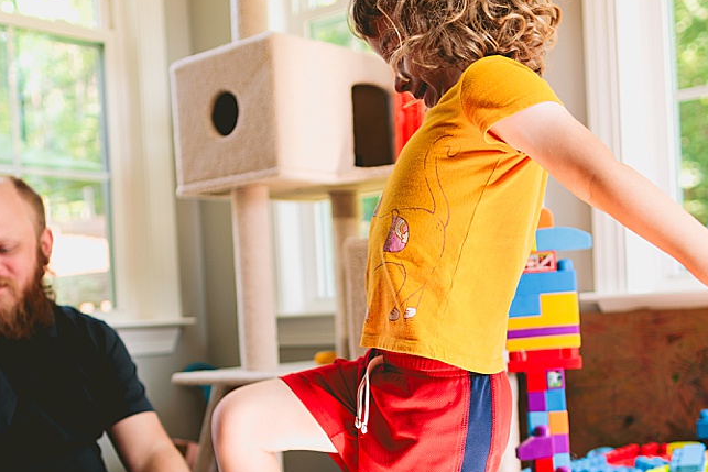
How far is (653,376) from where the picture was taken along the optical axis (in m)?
2.42

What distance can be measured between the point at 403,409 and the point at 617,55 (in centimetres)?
158

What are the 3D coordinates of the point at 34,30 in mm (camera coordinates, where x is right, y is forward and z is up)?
(-971, 3204, 620)

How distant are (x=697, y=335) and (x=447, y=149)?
1.34 m

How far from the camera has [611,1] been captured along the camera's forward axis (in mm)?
2582

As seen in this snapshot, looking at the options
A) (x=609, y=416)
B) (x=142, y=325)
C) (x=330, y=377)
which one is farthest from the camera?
(x=142, y=325)

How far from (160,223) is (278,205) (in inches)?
15.7

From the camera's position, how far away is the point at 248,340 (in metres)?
2.60

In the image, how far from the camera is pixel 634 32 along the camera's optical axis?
104 inches

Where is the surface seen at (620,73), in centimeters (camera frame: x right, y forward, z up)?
(64, 256, 39)

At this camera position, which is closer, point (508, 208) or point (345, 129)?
point (508, 208)

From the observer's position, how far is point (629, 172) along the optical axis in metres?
1.04

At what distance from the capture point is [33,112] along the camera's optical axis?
10.5 feet

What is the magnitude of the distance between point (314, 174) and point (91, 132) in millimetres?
1185

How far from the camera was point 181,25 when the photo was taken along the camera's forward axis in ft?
11.9

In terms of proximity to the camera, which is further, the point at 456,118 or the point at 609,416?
the point at 609,416

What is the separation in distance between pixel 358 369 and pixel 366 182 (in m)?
1.28

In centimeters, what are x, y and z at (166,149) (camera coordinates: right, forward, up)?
(-63, 352, 29)

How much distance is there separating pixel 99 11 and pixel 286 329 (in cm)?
119

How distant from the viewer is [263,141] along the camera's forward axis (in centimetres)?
243

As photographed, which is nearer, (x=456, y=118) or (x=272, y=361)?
(x=456, y=118)

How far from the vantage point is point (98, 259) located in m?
3.33

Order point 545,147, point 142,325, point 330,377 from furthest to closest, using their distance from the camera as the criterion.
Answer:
point 142,325
point 330,377
point 545,147
